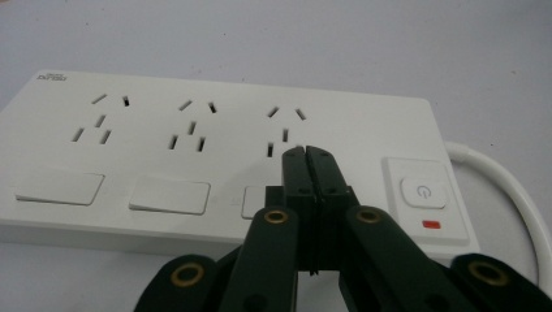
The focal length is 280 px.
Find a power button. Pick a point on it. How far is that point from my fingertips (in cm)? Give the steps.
Where the fingertips would meet: pixel (300, 174), depth ~ 11.4 cm
Power button: pixel (425, 193), depth ~ 11.6 cm
Ahead = object depth - fingertip depth = 11.6 - 11.4 = 0.2 cm
Right of the fingertips ~ 5.2 cm
Down from the fingertips ~ 0.8 cm
Total distance = sqrt(ahead**2 + right**2 + down**2) = sqrt(0.2**2 + 5.2**2 + 0.8**2) = 5.3 cm
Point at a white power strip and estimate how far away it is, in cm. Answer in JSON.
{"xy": [141, 161], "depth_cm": 12.1}
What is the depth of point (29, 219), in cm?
10.4
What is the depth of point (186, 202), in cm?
11.1
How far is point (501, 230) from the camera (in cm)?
13.5
